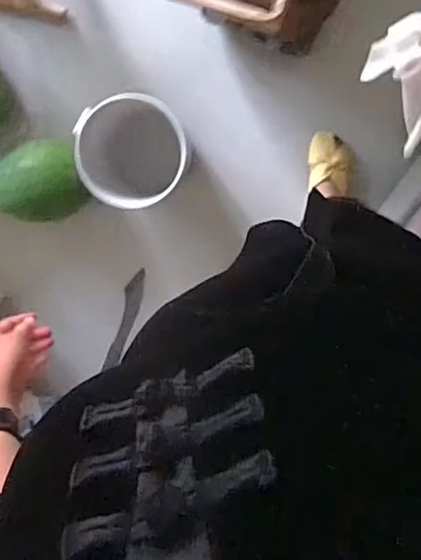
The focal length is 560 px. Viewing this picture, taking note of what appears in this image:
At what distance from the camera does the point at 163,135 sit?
129.2cm

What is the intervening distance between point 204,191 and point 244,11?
2.330 feet

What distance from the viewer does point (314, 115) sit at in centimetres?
132.1

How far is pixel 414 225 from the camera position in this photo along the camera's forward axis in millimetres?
1058

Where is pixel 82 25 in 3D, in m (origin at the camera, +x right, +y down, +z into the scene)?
(-0.325, -0.649, 1.374)

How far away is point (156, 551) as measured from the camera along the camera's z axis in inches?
8.59

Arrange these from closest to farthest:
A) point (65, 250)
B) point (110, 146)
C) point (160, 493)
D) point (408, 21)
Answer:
point (160, 493)
point (408, 21)
point (110, 146)
point (65, 250)

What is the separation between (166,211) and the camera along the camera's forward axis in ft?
4.474

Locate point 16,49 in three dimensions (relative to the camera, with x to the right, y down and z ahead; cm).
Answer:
(-48.4, -57.7, 135.6)

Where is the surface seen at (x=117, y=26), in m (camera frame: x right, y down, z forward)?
(-0.236, -0.647, 1.376)

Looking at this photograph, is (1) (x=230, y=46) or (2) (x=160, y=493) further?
(1) (x=230, y=46)

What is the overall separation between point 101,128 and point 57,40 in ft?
1.146

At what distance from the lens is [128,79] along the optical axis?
143.4cm

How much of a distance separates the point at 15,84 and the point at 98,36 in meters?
0.243

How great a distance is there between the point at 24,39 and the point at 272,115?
2.123 feet

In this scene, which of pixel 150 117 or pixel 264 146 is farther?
pixel 264 146

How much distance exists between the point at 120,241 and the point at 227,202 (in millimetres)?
284

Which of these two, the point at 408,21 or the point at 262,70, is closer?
the point at 408,21

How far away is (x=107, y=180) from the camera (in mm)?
1267

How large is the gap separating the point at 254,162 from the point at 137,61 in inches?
15.87

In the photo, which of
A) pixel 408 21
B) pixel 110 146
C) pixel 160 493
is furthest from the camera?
pixel 110 146

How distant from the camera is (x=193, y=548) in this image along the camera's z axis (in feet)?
0.699

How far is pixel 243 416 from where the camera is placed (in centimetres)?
24.3
